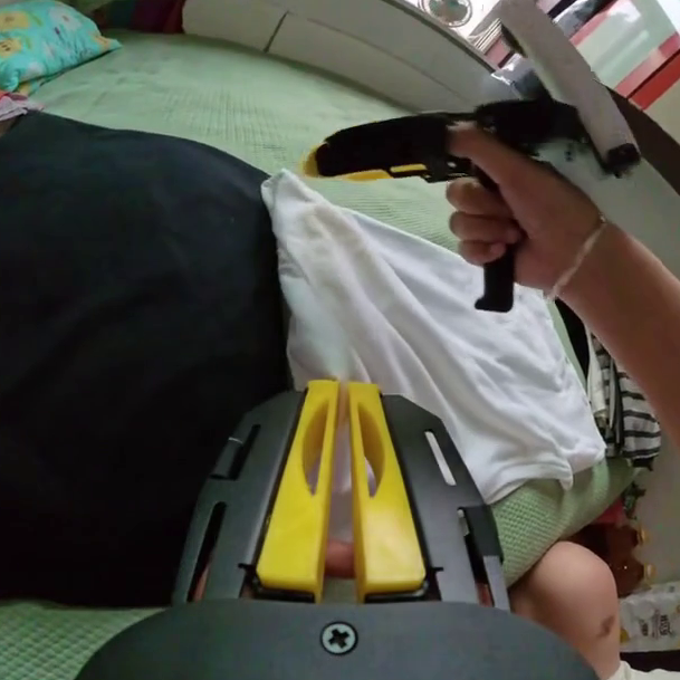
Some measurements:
<question>Is point (570, 519) at less than 0.25 m from the camera? Answer in JSON.</question>
<answer>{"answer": false}</answer>
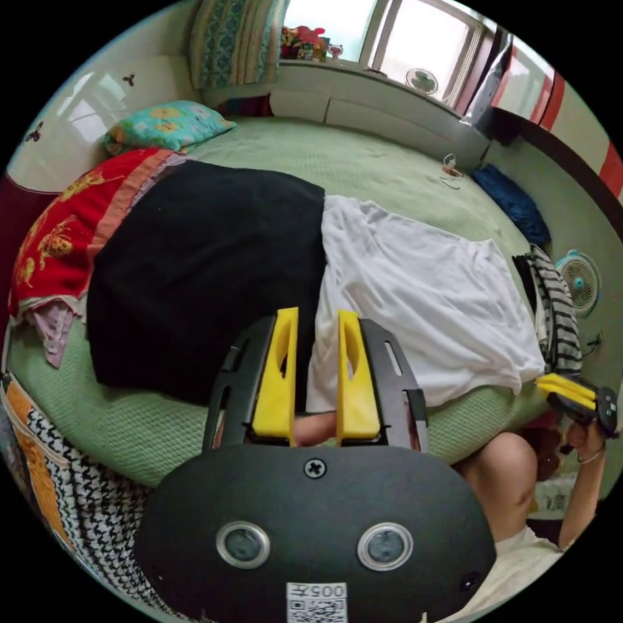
<question>Is point (480, 288) at less than 0.3 m from the camera? Answer in JSON.</question>
<answer>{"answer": false}</answer>
